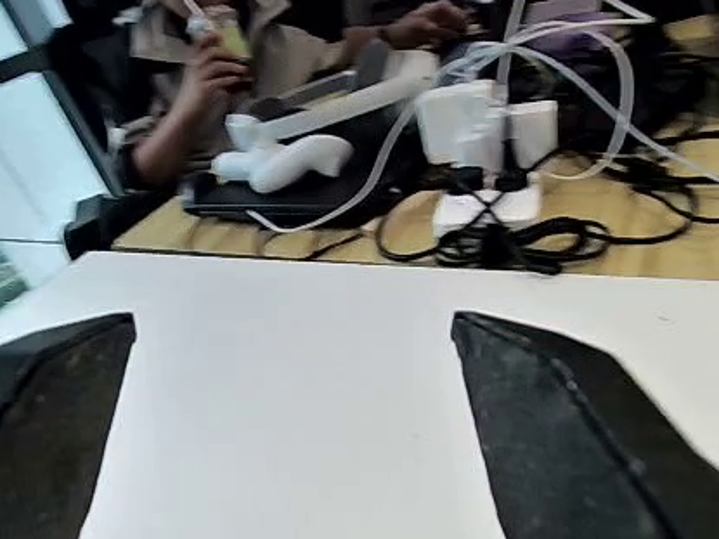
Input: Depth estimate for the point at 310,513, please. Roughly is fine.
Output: It's about 30 cm away.
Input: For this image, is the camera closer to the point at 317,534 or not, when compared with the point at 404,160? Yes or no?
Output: yes
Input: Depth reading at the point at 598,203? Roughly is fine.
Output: It's 53 cm away.
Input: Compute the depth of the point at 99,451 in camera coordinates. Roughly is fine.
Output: It's about 8 cm away.
